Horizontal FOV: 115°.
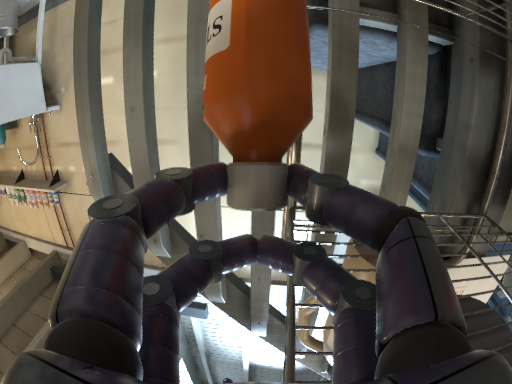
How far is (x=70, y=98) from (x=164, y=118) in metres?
0.753

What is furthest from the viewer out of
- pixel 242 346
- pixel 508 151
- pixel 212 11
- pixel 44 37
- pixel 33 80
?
pixel 242 346

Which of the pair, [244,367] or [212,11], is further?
[244,367]

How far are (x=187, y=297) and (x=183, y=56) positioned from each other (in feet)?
4.372

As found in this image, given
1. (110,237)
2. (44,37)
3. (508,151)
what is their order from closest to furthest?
(110,237), (508,151), (44,37)

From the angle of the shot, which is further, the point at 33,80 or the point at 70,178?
the point at 70,178

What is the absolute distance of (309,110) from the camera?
12.0cm

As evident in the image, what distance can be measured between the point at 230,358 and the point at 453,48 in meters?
2.928

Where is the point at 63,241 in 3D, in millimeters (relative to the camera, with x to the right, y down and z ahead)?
(-1745, 449, 1824)

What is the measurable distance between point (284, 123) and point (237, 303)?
1.792 ft

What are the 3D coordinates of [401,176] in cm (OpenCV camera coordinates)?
(23.4, -2.5, 36.4)

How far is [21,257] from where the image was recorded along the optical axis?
1.810 meters

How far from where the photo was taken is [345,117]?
34.1 centimetres

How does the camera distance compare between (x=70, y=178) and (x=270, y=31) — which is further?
(x=70, y=178)

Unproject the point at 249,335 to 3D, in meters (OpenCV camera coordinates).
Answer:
(-0.060, 1.322, 2.096)

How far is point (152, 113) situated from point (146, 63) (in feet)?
0.286

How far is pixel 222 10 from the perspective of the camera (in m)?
0.108

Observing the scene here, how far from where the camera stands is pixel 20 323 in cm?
120.3

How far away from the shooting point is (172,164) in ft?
4.608

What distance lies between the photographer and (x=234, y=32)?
0.345ft

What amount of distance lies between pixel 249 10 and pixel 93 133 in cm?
41.6

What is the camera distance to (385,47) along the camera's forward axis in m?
0.392

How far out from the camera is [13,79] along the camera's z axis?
88.2 centimetres
